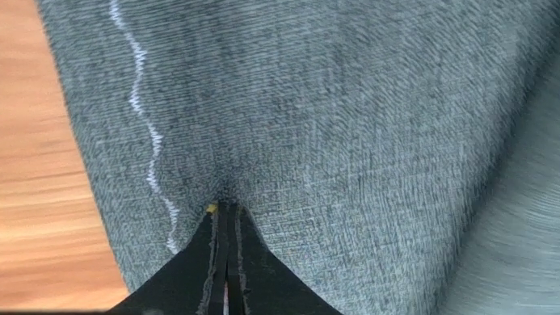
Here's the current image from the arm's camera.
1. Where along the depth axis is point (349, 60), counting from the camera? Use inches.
About 5.3 in.
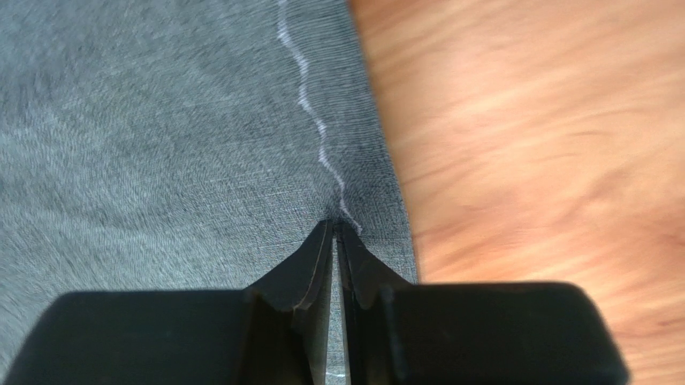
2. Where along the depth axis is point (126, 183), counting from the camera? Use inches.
About 6.0 in.
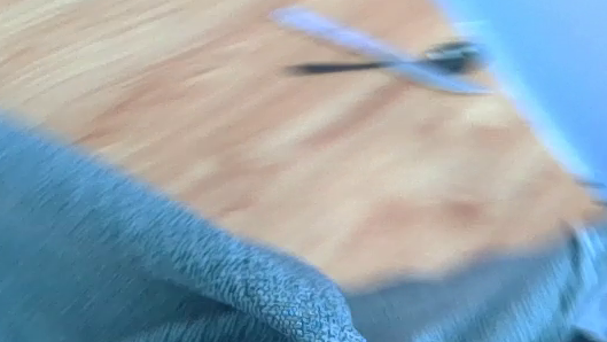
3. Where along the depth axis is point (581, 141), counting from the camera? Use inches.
About 33.6 in.
